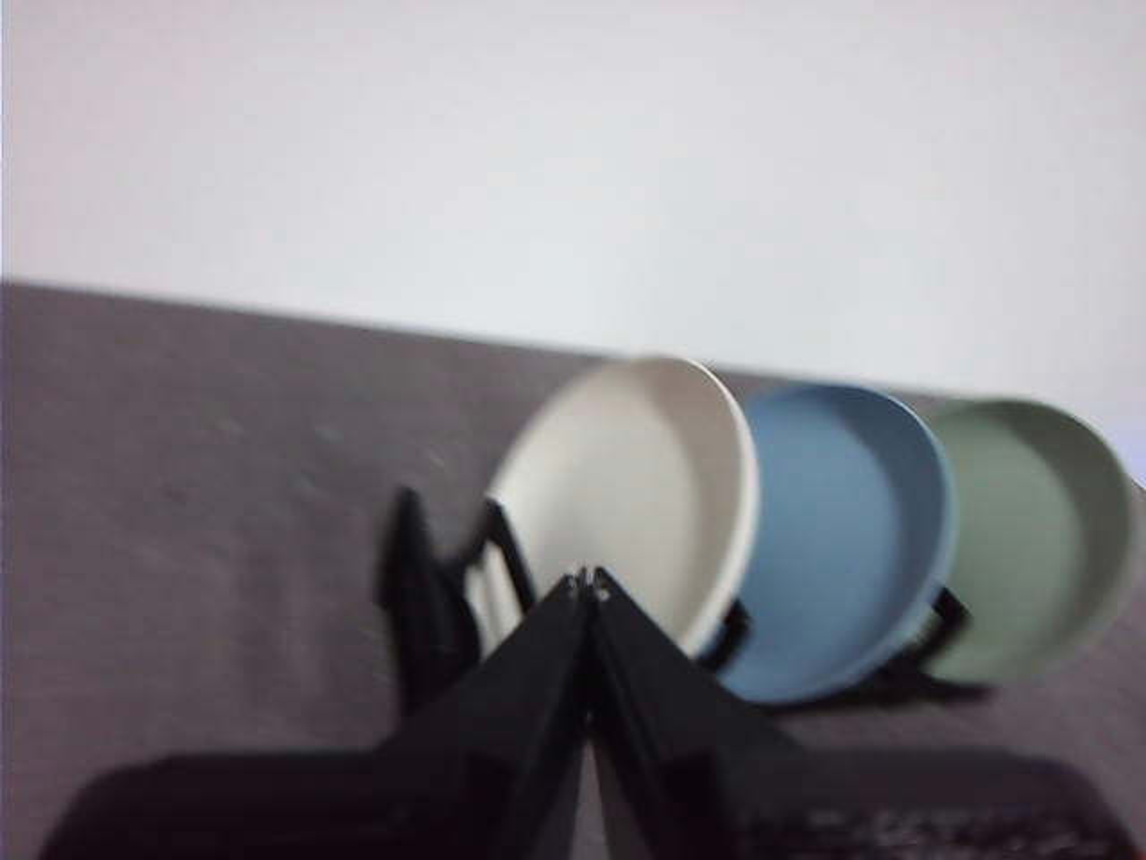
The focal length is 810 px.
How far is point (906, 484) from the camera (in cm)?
45.5
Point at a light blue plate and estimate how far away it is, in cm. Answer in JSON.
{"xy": [849, 563], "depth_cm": 46.3}
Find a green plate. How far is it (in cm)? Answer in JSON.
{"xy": [1048, 518], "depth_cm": 52.9}
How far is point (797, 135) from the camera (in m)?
0.807
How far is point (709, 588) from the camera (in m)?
0.362
